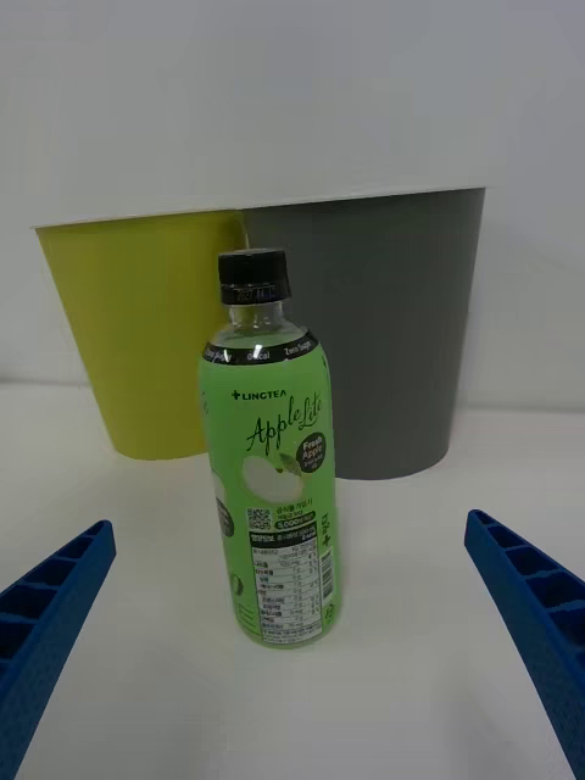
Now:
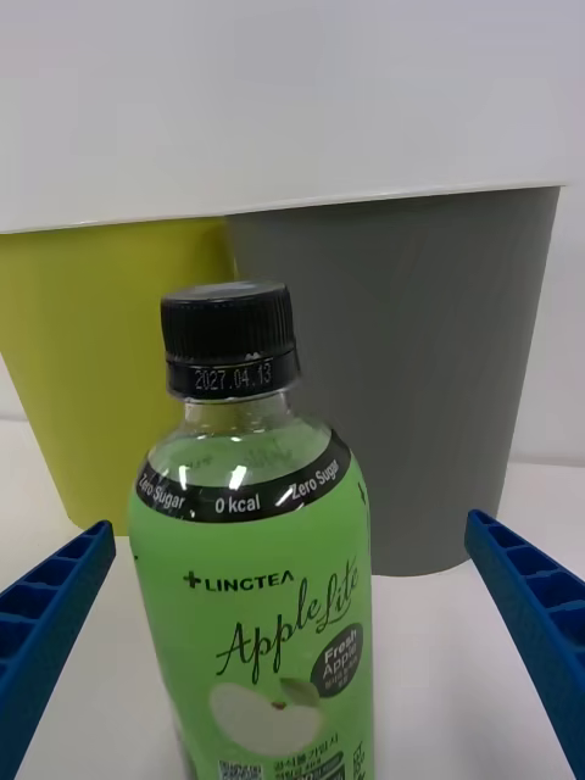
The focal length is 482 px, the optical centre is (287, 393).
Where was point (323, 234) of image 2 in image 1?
[311, 223]
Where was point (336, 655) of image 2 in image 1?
[310, 447]
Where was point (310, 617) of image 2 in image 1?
[295, 419]
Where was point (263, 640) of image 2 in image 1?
[271, 428]
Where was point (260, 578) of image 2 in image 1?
[269, 392]
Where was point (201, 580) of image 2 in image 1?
[240, 394]
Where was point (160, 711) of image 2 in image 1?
[199, 554]
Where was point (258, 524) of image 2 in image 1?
[268, 365]
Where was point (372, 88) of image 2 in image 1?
[355, 106]
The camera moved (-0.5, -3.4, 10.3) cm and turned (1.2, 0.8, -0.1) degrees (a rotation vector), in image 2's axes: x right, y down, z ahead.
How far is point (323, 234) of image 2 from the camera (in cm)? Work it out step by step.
In image 1: (311, 223)
Lens distortion: small
Without the rotation = (311, 223) rotated by (-1.2, -0.8, 0.1) degrees = (304, 234)
Parallax in x = 304 - 323 = -19 px
Pixels from centre = 304 - 287 = 17 px
Depth = (focal length * move right - pixels from centre * move ahead) / parallax = (482 * (-0.5) - 17 * 10.3) / (-19) = (-241 - 175.1) / (-19) = -416.1 / (-19) = 21.9 cm
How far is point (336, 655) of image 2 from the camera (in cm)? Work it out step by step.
In image 1: (310, 447)
Lens distortion: small
Without the rotation = (310, 447) rotated by (-1.2, -0.8, 0.1) degrees = (303, 457)
Parallax in y = 457 - 655 = -198 px
Pixels from centre = 457 - 393 = 64 px
Depth = (focal length * move down - pixels from centre * move ahead) / parallax = (482 * (-3.4) - 64 * 10.3) / (-198) = (-1638.8 - 659.2) / (-198) = -2298 / (-198) = 11.6 cm
